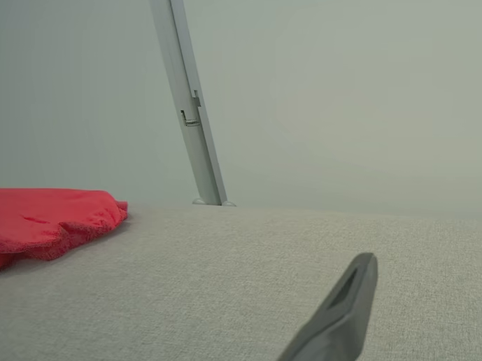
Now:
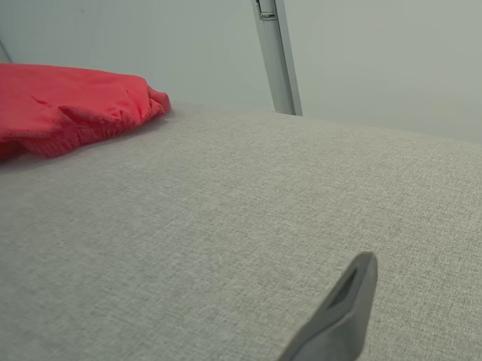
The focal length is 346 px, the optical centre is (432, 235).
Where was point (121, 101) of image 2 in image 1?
[98, 213]
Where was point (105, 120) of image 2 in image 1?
[91, 229]
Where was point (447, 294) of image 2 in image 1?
hidden
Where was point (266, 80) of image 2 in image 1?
[192, 173]
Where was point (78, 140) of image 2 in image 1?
[69, 245]
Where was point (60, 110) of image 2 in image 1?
[59, 225]
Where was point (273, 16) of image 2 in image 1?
[197, 122]
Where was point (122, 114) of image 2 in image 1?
[102, 222]
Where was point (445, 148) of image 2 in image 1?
[347, 222]
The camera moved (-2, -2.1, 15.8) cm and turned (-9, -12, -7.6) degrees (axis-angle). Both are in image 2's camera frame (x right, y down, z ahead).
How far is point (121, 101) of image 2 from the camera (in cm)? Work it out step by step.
In image 1: (98, 213)
Lens distortion: too large to triangulate
Depth by eye ~ 29.0 cm
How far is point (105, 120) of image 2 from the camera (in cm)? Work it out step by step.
In image 1: (91, 229)
Lens distortion: too large to triangulate
Depth by eye ~ 27.1 cm
